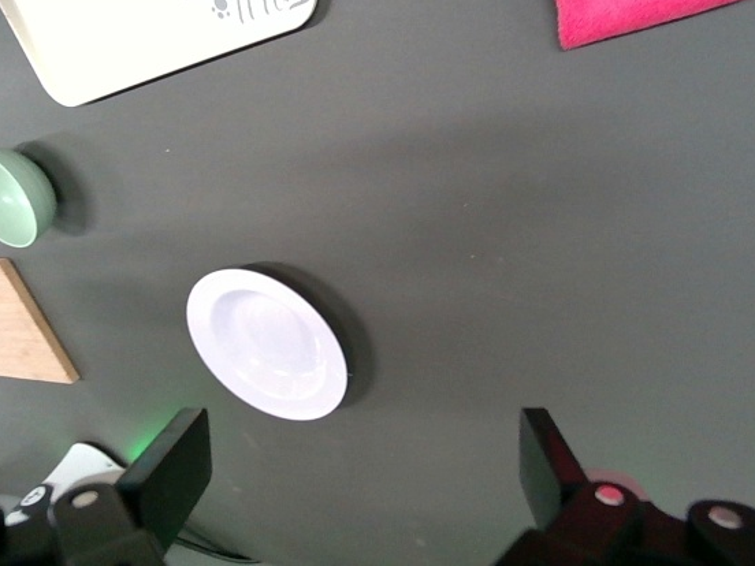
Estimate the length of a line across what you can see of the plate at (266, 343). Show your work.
Physical size ≈ 21.9 cm
Edges: (201, 279), (332, 410)
Size in the image = √((332 - 201)² + (410 - 279)²) = 185 px
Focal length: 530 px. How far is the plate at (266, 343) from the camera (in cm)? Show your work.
Depth = focal length × physical size / size in the image = 530 × 21.9 / 185 = 62.7 cm
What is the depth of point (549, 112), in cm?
41.7
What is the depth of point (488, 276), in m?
0.51
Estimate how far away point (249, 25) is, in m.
0.48
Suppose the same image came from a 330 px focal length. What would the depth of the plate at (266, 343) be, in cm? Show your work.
Depth = focal length × physical size / size in the image = 330 × 21.9 / 185 = 39.1 cm
